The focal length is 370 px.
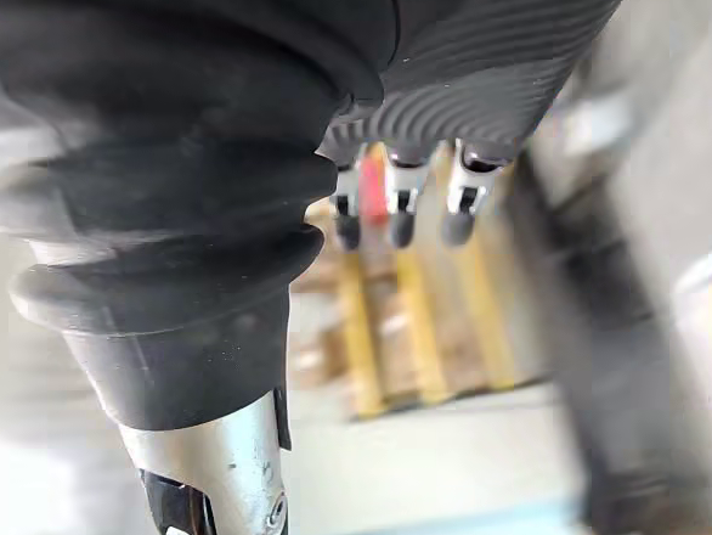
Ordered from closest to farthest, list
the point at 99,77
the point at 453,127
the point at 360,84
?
the point at 99,77, the point at 360,84, the point at 453,127

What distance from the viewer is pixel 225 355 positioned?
7.3 centimetres

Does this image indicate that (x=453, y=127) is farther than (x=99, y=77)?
Yes

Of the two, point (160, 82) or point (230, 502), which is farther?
point (230, 502)

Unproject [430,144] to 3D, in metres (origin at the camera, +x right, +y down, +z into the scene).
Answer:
(0.021, -0.035, 0.106)

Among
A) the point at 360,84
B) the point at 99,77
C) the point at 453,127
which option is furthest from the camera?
the point at 453,127

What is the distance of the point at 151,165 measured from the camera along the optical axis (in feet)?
0.17

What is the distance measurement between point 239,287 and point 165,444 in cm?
4.1

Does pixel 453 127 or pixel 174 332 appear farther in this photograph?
pixel 453 127

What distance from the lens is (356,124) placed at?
0.09m

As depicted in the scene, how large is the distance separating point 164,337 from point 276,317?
0.070ft

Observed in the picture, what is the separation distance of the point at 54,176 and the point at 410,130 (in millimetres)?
75

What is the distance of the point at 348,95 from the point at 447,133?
41 mm

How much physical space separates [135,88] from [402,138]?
2.69 inches

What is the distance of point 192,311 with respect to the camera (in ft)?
0.21

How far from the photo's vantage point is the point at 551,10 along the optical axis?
2.55 inches

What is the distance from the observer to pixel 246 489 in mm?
84

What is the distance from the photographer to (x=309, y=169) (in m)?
0.07

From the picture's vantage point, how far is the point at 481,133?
9.7cm

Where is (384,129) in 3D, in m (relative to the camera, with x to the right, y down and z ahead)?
(0.007, -0.035, 0.095)

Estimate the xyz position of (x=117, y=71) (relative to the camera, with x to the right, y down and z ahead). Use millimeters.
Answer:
(-28, -23, 44)

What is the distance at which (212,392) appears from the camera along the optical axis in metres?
0.07
